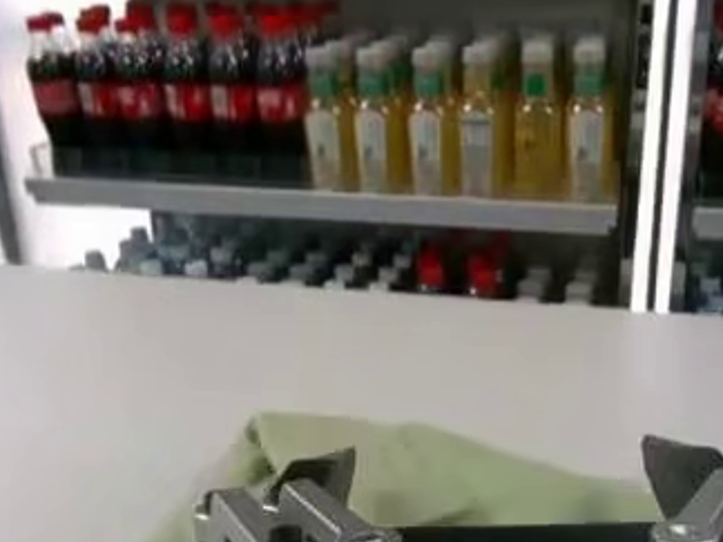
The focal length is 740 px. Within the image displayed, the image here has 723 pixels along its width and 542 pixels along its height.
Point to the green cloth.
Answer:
(434, 473)

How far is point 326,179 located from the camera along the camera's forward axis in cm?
107.0

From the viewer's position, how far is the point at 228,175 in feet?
3.699

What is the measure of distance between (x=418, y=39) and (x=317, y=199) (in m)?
0.316

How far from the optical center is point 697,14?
745 millimetres

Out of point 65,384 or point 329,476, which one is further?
point 65,384

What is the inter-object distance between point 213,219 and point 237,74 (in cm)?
37.0

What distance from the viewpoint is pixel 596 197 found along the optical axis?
0.939 metres

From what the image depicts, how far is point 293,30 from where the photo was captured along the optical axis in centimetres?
105.8

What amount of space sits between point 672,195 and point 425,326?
1.590 ft

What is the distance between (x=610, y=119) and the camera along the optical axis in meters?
0.923

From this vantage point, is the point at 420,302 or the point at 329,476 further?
the point at 420,302

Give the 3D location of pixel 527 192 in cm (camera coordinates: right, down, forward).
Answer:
(22.5, -10.5, 98.2)

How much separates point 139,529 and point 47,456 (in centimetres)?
7.7

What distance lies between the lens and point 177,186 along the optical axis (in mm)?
1128

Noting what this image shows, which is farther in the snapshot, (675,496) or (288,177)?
(288,177)

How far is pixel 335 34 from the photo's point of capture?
46.88 inches

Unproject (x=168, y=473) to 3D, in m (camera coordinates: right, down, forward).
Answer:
(-0.080, 0.087, 0.329)
